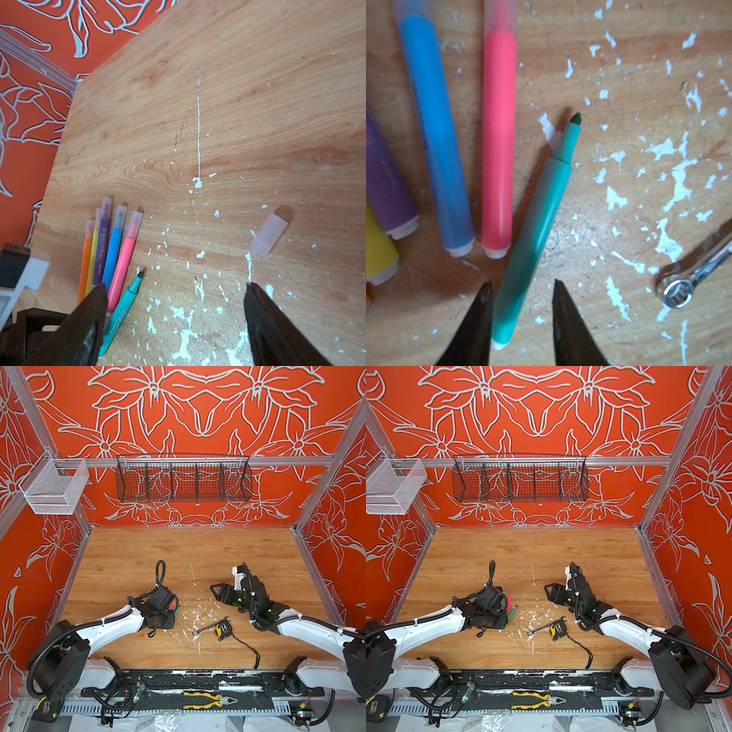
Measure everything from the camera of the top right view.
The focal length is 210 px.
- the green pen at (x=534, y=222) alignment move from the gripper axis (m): right by 0.009 / up by 0.021
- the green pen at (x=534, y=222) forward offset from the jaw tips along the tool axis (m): 0.022
